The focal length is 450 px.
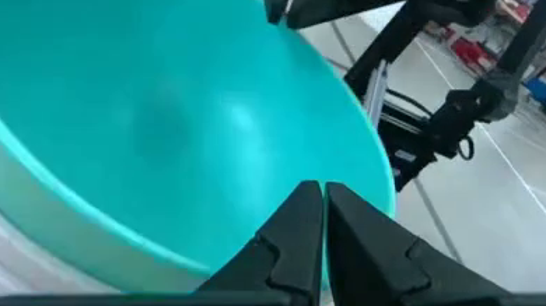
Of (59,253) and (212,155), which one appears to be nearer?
(59,253)

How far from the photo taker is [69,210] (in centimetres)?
8.3

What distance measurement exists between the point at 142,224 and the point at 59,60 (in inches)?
2.71

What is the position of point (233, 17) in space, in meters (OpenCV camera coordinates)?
(-0.017, -0.056, 0.185)

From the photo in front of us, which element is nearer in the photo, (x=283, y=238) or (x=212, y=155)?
(x=283, y=238)

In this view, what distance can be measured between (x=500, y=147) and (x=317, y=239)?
4599mm

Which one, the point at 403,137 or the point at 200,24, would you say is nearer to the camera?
the point at 200,24

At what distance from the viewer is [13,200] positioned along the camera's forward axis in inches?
3.50

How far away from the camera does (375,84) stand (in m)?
0.652

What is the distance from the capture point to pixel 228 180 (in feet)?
0.636

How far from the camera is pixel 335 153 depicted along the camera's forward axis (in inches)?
7.06

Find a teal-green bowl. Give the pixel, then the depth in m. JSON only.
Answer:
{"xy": [132, 111], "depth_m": 0.189}

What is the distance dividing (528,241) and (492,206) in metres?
0.315

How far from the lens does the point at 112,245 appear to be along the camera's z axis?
0.086 meters

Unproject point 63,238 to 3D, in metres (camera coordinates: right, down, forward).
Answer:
(-0.040, 0.016, 0.088)

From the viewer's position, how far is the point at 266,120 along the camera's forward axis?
19.7 centimetres

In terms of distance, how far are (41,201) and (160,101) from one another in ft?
0.371

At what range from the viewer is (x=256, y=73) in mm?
193
